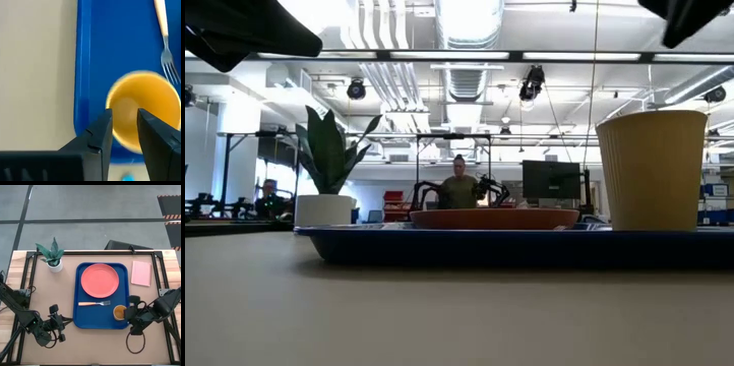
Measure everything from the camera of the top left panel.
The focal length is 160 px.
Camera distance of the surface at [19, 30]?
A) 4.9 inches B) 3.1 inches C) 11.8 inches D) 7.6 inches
C
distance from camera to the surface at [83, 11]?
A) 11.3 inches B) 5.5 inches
A
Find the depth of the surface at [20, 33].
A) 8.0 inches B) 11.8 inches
B
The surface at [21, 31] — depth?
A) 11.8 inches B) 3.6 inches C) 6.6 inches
A
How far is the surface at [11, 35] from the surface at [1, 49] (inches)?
1.2 inches
